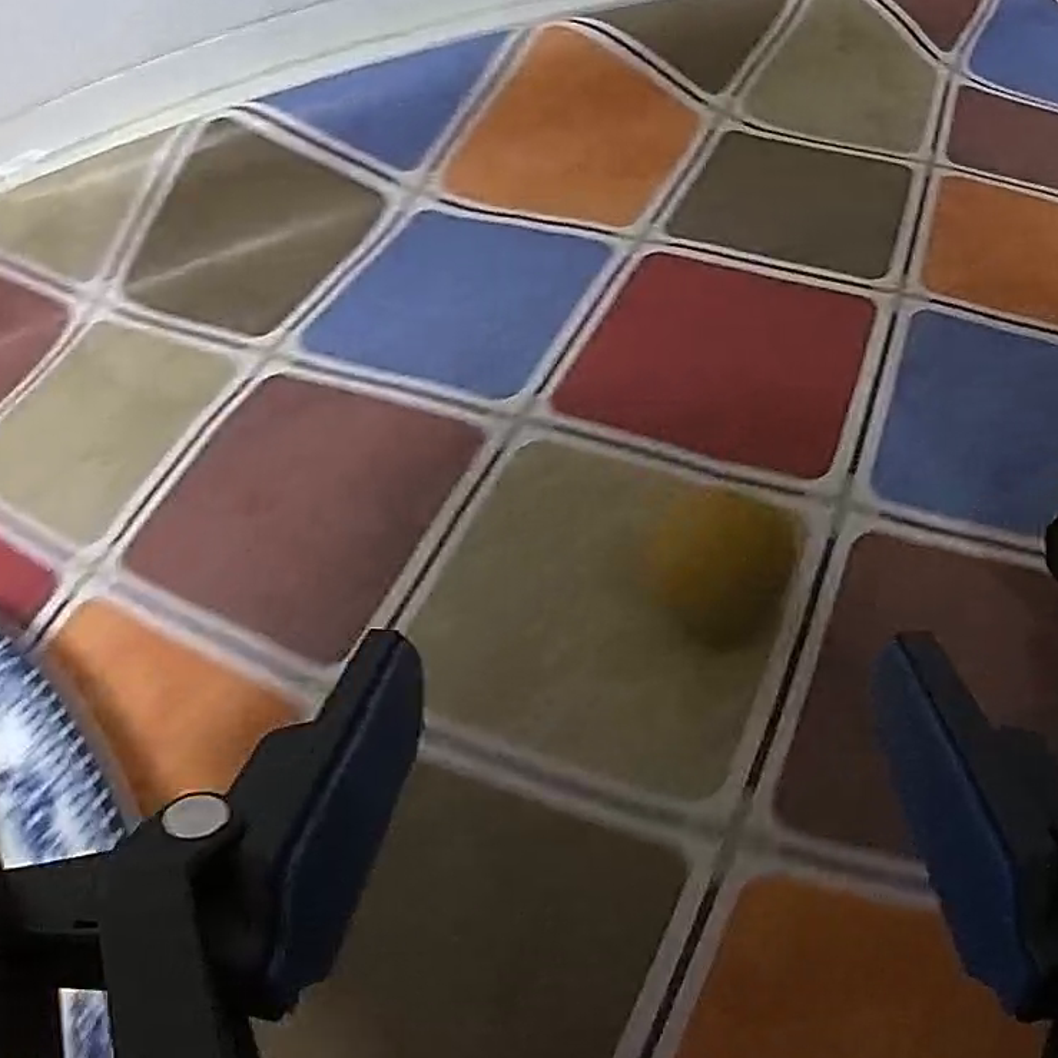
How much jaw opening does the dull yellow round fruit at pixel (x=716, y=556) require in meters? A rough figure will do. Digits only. 0.03
